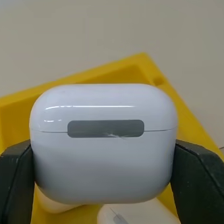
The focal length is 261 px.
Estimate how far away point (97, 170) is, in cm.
8.4
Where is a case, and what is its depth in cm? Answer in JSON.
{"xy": [102, 140], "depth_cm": 8.2}
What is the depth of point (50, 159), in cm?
8.5
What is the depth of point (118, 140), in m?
0.082
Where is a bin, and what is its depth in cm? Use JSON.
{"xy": [6, 115], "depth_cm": 18.4}
